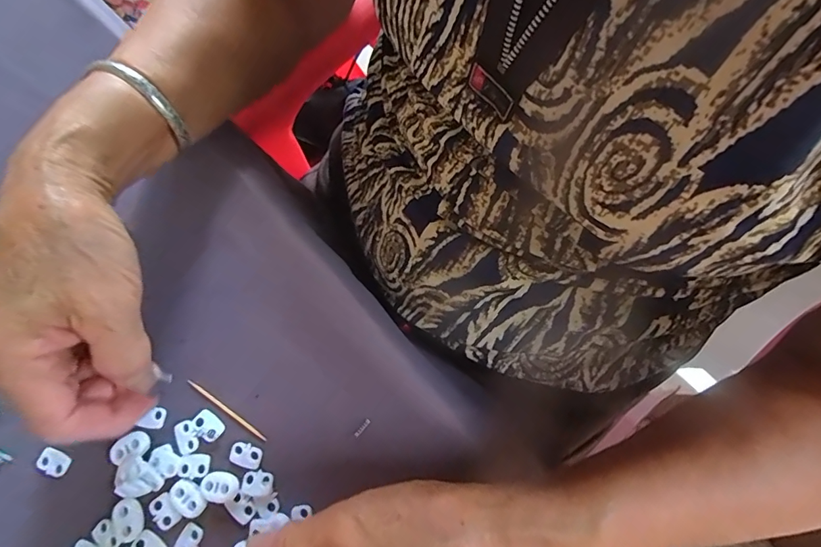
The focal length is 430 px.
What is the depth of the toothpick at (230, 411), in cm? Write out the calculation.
Edges: (187, 380), (266, 440)
Physical span ≈ 6.0 cm
Span in the image = sqrt((266 - 187)^2 + (440 - 380)^2) = 99 px
Depth = focal length * physical span / span in the image = 430 * 6.0 / 99 = 26.1 cm
